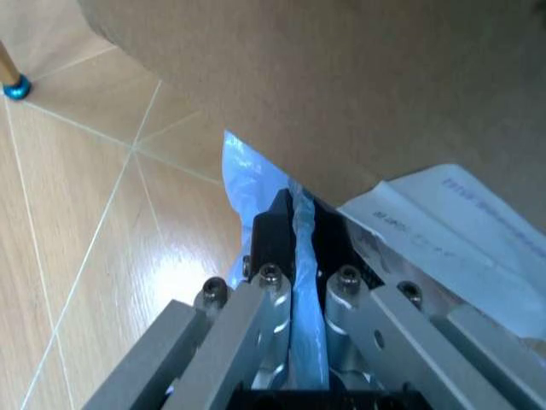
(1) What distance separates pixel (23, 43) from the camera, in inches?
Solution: 16.6
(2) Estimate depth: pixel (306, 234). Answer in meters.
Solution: 0.109
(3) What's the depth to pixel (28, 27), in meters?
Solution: 0.430
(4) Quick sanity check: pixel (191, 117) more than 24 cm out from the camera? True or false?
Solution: true
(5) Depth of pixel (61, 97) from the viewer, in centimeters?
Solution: 40.6
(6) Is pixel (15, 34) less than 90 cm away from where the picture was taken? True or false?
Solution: true
